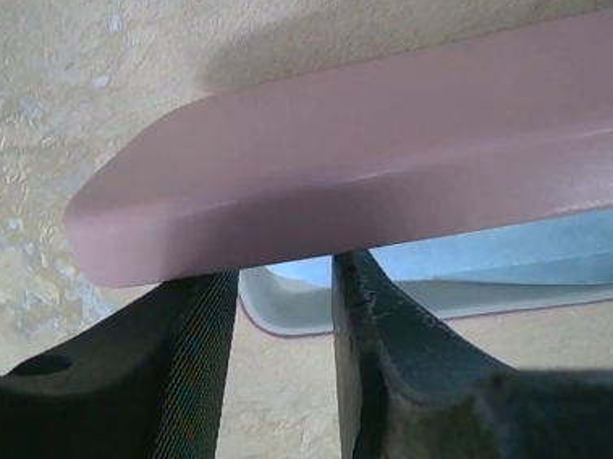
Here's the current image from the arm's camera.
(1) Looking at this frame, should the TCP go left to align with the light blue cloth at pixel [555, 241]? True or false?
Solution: false
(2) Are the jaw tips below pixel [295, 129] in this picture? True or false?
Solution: True.
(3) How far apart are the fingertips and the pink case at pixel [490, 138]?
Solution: Around 6.6cm to the pink case at pixel [490, 138].
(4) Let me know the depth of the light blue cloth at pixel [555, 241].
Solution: Maybe 18.0cm.
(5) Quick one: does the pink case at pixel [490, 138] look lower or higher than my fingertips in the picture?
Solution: The pink case at pixel [490, 138] is higher in the picture.
